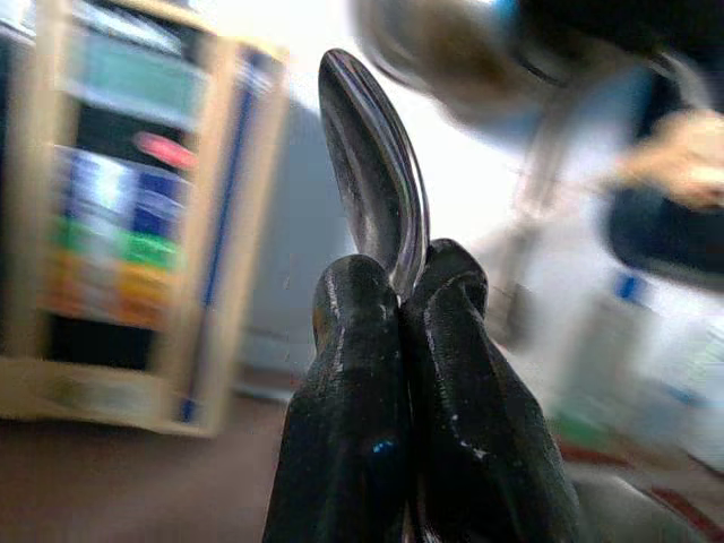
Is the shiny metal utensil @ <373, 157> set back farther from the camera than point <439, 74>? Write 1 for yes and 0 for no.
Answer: 0
